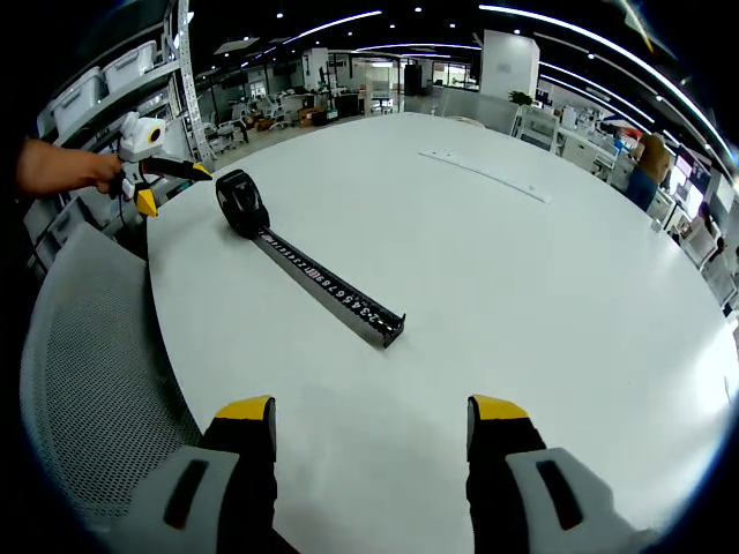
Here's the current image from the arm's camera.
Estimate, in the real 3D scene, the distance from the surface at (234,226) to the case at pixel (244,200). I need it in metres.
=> 0.057
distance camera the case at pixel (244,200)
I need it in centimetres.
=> 26.7
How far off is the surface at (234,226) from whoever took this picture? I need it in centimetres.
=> 30.5
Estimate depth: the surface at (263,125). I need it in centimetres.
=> 384.6
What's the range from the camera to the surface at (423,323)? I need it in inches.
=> 8.2
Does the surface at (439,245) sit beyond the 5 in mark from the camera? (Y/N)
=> Y.
